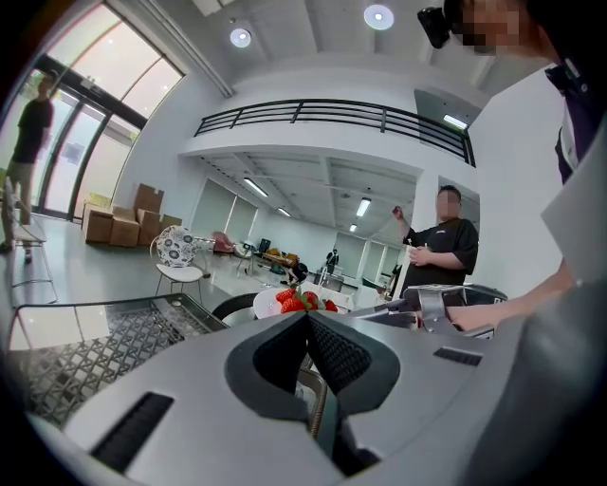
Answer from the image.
Prompt: Which of the spot at column 215, row 299 or the spot at column 338, row 270 is the shorter distance from the camera?
Response: The spot at column 215, row 299

Prompt: Which of the spot at column 358, row 190 or the spot at column 422, row 176 is the shorter distance from the camera?
Response: The spot at column 422, row 176

Prompt: Which of the spot at column 341, row 240 or the spot at column 236, row 120 is the shorter distance from the camera?
Response: The spot at column 236, row 120

Prompt: What's the length of the vector from the spot at column 236, row 120 to the spot at column 236, row 125 (meters)?
Response: ~0.16 meters

